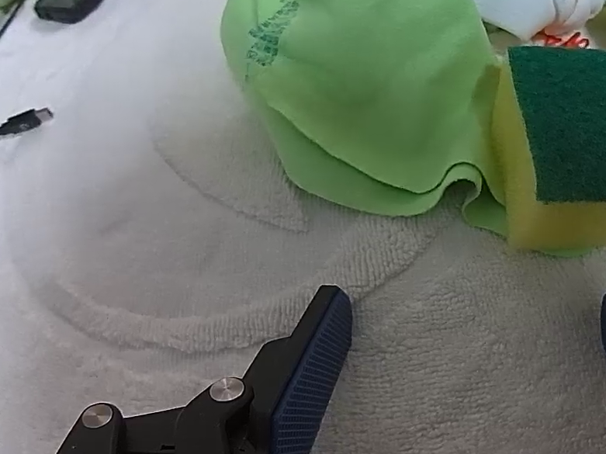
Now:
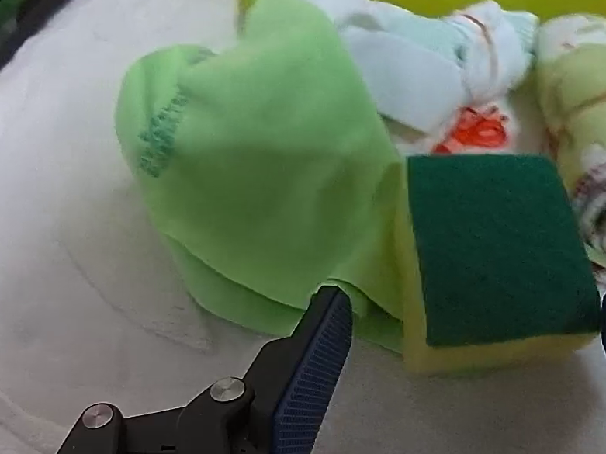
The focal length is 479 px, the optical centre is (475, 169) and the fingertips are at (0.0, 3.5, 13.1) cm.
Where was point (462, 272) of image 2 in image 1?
[569, 135]
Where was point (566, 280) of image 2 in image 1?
out of view
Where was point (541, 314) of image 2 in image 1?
out of view
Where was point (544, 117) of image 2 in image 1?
out of view
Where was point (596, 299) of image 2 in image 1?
out of view
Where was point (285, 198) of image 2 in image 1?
[392, 85]
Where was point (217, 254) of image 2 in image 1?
[324, 135]
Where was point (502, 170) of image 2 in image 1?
[597, 60]
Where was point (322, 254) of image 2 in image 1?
[426, 139]
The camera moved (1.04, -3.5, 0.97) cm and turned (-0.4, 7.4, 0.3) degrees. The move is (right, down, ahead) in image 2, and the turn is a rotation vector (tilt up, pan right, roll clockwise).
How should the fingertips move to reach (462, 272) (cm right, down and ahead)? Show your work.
Same point in image 1: (569, 135)
Lens distortion: small
Corrected for the turn = (569, 135) rotated by (0.4, -7.4, -0.3) degrees = (506, 132)
Disparity in y = 132 - 272 = -140 px
Pixels from centre = 132 - 169 = -37 px
Depth = (focal length * move down - pixels from centre * move ahead) / disparity = (479 * (-3.5) - (-37) * 0.97) / (-140) = (-1676.5 - (-35.89)) / (-140) = -1640.61 / (-140) = 11.7 cm
Right of the camera = (x - centre x) * depth / focal length = (462 - 475) * 11.7 / 479 = -0.3 cm
Down from the camera = (y - centre y) * depth / focal length = (272 - 169) * 11.7 / 479 = 2.5 cm
Offset = (right, down, depth) - fingertips = (-0.3, 2.5, 11.7) - (0.0, 3.5, 13.1) = (-0.3, -1.0, -1.4) cm
Is that point where the fingertips would close? maybe
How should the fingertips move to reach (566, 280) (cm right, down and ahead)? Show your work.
Same point in image 1: out of view, so can't triangulate
Estimated depth ~ 11.8 cm
Right of the camera = (x - centre x) * depth / focal length = (566 - 475) * 11.8 / 479 = 2.2 cm
Down from the camera = (y - centre y) * depth / focal length = (280 - 169) * 11.8 / 479 = 2.7 cm
Offset = (right, down, depth) - fingertips = (2.2, 2.7, 11.8) - (0.0, 3.5, 13.1) = (2.2, -0.8, -1.3) cm
Is that point where the fingertips would close? maybe
